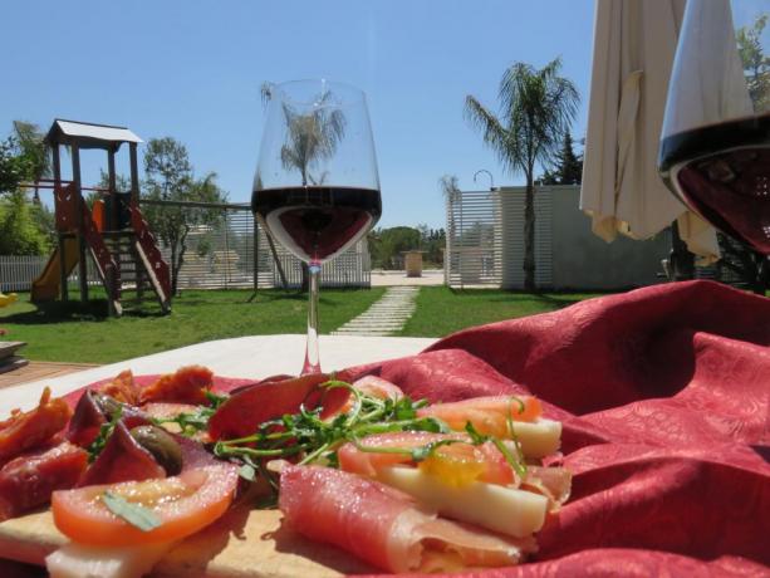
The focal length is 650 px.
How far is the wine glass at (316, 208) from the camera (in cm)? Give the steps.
Endpoints: (316, 78), (316, 372)
True size ≈ 20.1 cm
Apparent size = 372 - 78 = 294 px
Depth = focal length · true size / apparent size = 650 · 20.1 / 294 = 44.4 cm
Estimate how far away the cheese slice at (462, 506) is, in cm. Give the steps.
Endpoints: (377, 479), (545, 521)
True size ≈ 6.1 cm
Apparent size = √((545 - 377)² + (521 - 479)²) = 173 px
Depth = focal length · true size / apparent size = 650 · 6.1 / 173 = 22.9 cm
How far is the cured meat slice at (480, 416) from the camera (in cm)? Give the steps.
Endpoints: (419, 413), (542, 413)
True size ≈ 5.9 cm
Apparent size = 542 - 419 = 123 px
Depth = focal length · true size / apparent size = 650 · 5.9 / 123 = 31.2 cm
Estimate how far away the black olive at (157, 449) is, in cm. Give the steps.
Endpoints: (136, 426), (179, 473)
True size ≈ 2.6 cm
Apparent size = √((179 - 136)² + (473 - 426)²) = 64 px
Depth = focal length · true size / apparent size = 650 · 2.6 / 64 = 26.4 cm
